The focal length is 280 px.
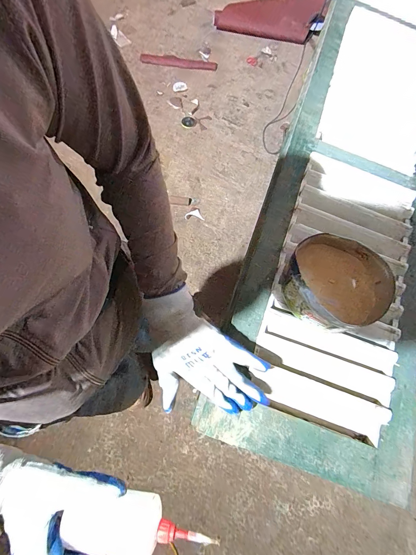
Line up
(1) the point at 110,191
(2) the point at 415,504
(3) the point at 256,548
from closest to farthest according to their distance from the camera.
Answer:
(1) the point at 110,191
(3) the point at 256,548
(2) the point at 415,504

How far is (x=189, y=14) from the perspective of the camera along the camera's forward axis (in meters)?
2.040

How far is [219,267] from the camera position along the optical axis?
140.5 centimetres

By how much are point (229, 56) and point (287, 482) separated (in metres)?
2.389

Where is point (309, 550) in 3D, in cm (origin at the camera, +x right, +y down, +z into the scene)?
(36.4, 98.3, 101.9)

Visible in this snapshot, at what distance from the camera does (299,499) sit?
3.502 ft

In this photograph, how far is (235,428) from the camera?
15.67 inches

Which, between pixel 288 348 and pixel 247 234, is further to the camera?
pixel 247 234

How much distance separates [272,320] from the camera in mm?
454

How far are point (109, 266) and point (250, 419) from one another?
287mm

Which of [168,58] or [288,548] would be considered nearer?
[288,548]

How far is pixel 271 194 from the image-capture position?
54.9 cm

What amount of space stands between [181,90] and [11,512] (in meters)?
2.040

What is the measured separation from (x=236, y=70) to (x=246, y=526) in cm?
238.1

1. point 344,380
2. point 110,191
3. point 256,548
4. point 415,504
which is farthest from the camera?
point 415,504

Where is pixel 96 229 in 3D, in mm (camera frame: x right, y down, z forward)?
(-133, -57, 337)

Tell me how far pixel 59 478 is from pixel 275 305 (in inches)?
13.94

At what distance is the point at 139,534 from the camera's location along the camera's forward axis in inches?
10.66

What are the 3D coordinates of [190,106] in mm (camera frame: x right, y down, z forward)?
(-105, -1039, 1720)

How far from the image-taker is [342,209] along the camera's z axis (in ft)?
1.744

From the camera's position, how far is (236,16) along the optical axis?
1.950 meters

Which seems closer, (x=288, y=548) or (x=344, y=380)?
(x=344, y=380)

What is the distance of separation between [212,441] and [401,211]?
1.045 metres
